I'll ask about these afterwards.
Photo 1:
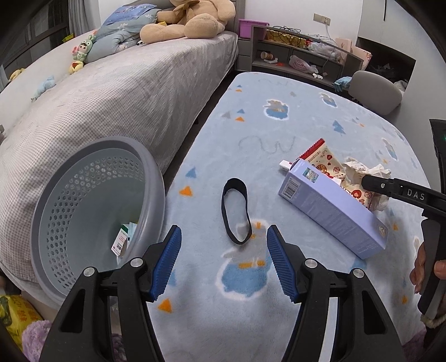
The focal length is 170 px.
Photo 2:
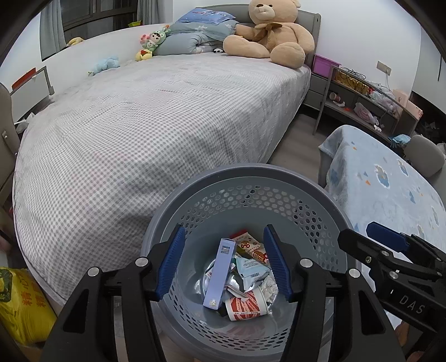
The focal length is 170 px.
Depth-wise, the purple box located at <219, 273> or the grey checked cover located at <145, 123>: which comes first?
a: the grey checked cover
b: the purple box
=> a
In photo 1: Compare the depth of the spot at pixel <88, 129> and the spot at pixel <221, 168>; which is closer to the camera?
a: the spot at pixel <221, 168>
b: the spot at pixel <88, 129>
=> a
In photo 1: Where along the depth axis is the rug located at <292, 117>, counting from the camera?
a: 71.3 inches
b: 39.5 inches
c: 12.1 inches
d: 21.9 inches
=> c
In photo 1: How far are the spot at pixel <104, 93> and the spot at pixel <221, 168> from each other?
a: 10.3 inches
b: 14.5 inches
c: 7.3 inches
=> b
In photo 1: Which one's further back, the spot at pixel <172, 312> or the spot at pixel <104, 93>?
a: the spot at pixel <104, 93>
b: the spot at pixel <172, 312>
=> a
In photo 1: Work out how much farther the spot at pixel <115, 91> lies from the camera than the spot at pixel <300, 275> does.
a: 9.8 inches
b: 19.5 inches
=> a
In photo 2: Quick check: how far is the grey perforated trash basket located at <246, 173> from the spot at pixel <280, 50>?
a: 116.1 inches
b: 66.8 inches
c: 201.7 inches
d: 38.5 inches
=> d
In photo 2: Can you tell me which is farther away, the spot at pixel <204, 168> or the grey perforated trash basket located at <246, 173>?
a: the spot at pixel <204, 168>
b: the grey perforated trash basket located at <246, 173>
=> a
